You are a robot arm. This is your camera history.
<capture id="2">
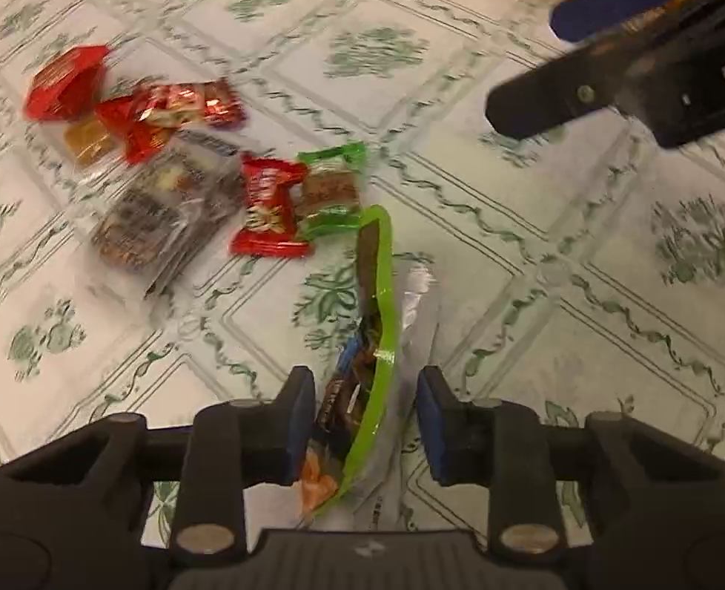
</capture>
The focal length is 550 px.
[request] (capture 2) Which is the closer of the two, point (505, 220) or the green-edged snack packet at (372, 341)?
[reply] the green-edged snack packet at (372, 341)
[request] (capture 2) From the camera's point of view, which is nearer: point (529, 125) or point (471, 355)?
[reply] point (529, 125)
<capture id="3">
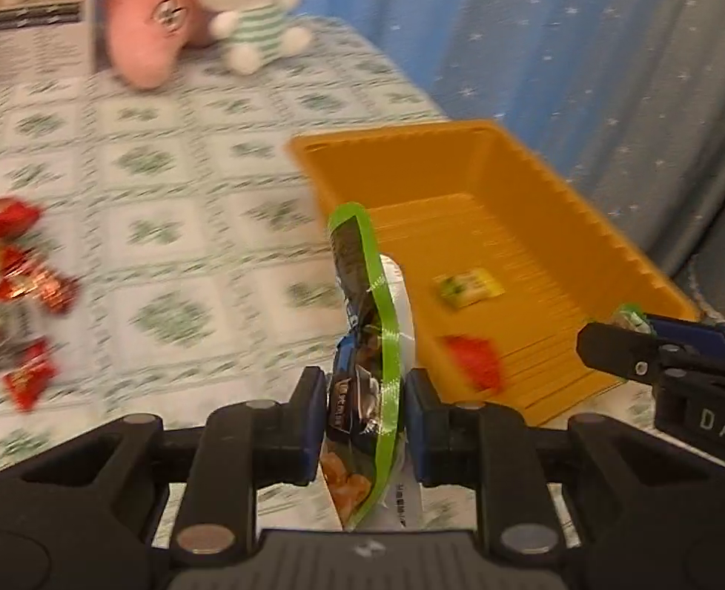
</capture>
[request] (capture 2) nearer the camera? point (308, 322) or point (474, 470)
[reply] point (474, 470)
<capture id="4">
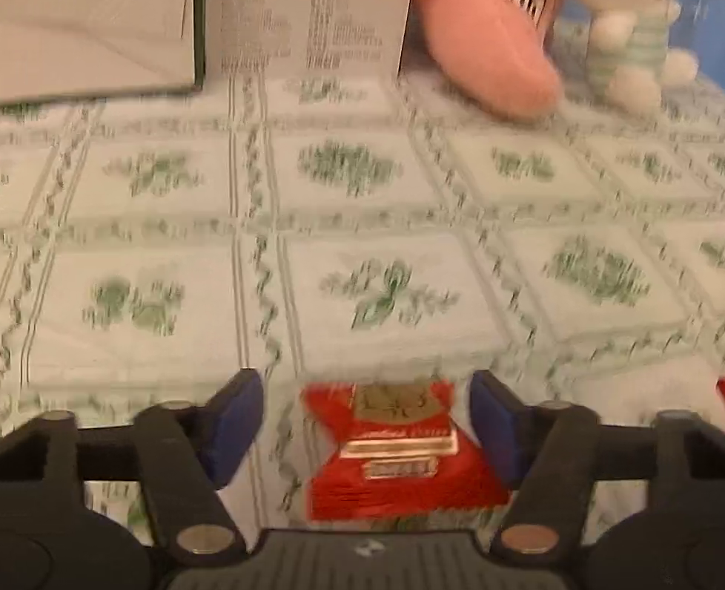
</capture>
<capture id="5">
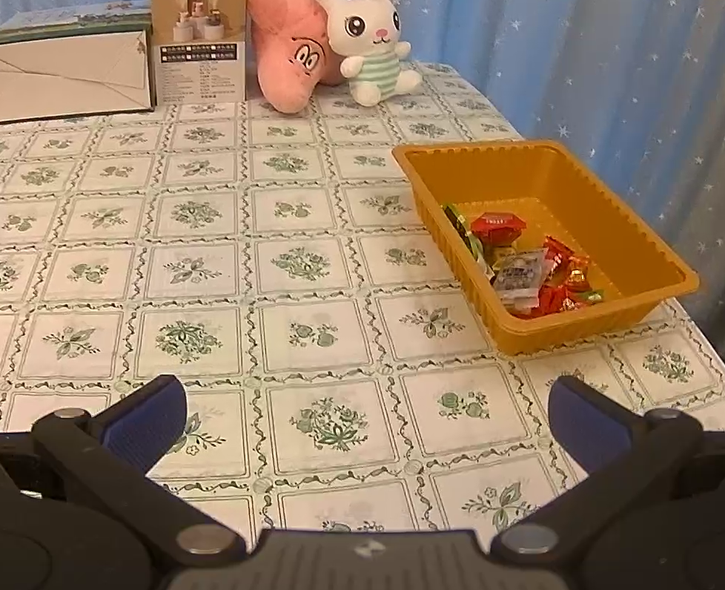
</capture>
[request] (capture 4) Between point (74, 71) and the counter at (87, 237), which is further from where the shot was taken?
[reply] point (74, 71)
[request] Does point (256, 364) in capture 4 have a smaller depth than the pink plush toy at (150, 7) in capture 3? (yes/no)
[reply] yes
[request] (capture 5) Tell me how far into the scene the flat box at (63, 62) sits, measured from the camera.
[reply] 64.4 cm
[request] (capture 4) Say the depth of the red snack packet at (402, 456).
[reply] 13.8 cm
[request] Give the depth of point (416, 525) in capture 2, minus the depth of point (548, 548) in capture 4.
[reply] 10.3 cm
